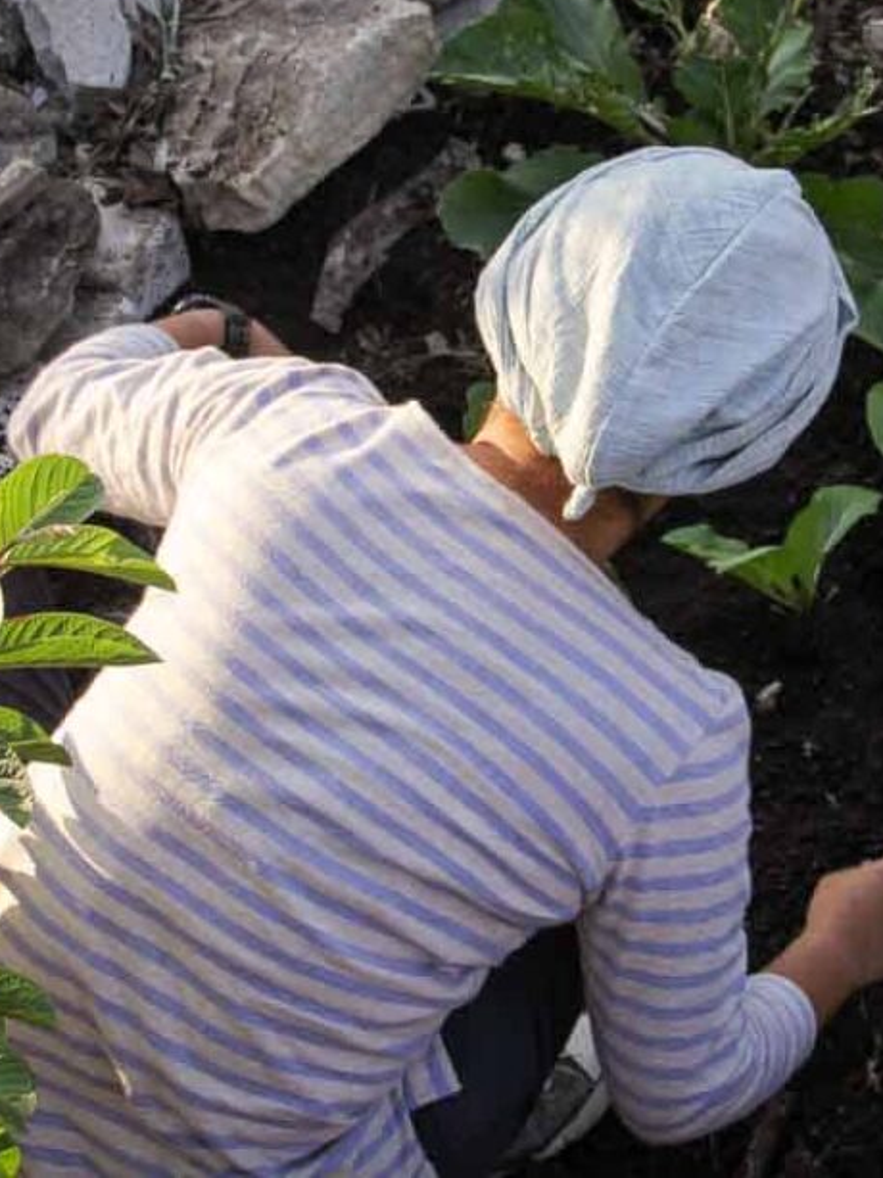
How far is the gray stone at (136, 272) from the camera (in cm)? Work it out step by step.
Edges: (120, 205), (120, 322)
Actual span ≈ 17.4 cm
Apparent span = 322 - 205 = 117 px
Focal length ≈ 2210 px
Distance = focal length × actual span / apparent span = 2210 × 17.4 / 117 = 328.7 cm
